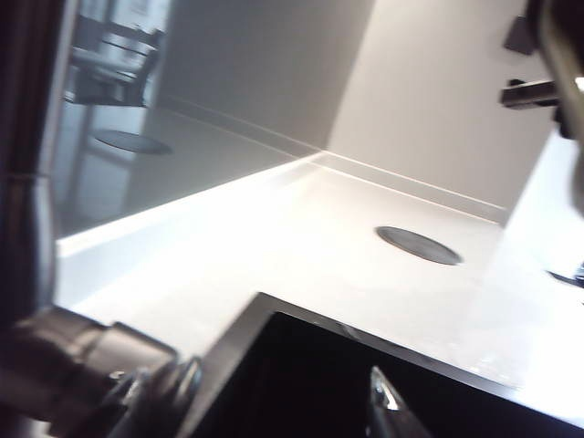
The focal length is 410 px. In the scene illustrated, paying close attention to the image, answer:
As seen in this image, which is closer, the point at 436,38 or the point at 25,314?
the point at 25,314

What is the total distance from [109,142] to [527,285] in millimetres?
692

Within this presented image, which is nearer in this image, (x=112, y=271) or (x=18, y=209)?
(x=18, y=209)

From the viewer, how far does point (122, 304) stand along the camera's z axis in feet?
1.12

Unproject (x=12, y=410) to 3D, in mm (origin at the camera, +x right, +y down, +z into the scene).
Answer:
(-105, 69, 151)

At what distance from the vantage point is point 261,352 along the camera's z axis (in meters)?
0.36

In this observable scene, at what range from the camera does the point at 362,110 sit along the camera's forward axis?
1267mm

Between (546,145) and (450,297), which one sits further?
(546,145)

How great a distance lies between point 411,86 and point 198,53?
925 mm

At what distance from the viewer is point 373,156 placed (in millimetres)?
1288

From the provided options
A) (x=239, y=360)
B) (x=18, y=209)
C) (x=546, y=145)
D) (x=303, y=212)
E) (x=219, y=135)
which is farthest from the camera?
(x=546, y=145)

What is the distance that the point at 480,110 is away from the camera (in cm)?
118.4

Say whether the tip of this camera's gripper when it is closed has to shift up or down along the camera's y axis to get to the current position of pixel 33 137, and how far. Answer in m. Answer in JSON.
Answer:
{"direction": "up", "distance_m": 0.065}

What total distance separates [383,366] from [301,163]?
71.7 centimetres

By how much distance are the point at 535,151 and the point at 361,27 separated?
60.2 centimetres

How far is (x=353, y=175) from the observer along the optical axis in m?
1.32

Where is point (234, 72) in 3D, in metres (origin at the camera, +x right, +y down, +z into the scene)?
(-0.083, -0.186, 0.523)

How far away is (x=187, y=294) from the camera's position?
38.2 centimetres

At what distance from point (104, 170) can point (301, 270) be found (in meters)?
0.25

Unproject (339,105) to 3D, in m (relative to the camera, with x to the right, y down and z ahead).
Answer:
(0.124, -0.354, 1.278)

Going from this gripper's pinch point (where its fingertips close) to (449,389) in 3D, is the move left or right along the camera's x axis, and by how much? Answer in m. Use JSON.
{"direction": "right", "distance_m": 0.143}

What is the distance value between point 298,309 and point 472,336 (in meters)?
0.21

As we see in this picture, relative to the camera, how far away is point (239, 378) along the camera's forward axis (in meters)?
0.31

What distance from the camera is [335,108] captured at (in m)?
1.23

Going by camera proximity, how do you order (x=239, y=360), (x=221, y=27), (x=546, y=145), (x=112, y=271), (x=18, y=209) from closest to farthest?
(x=18, y=209)
(x=239, y=360)
(x=112, y=271)
(x=221, y=27)
(x=546, y=145)

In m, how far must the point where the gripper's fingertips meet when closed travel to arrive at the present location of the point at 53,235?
0.11

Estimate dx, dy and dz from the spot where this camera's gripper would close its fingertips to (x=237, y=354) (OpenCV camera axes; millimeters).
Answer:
(-37, 63, 216)
